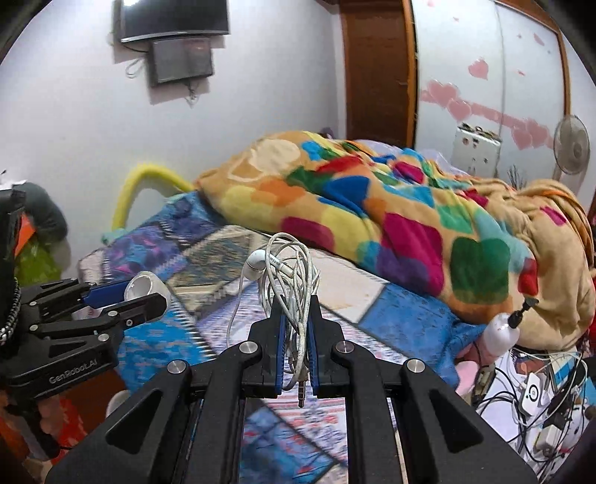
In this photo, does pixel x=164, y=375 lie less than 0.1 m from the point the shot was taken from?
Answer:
yes
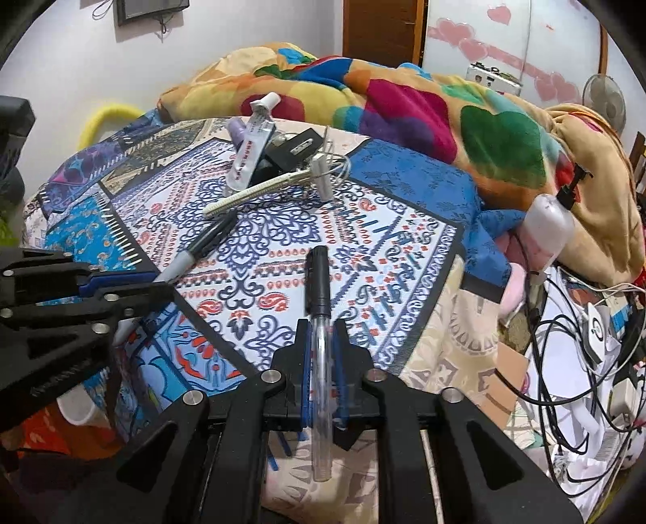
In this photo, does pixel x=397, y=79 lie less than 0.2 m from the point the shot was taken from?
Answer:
no
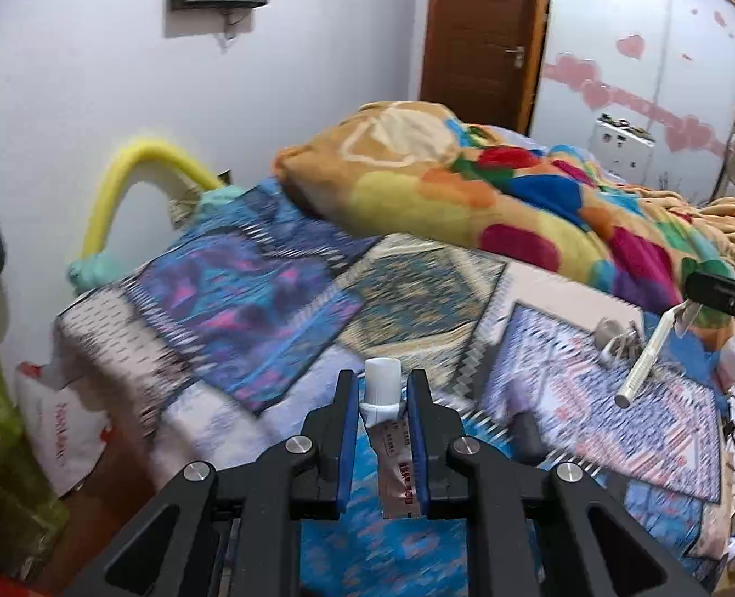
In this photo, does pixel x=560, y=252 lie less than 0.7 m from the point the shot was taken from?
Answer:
yes
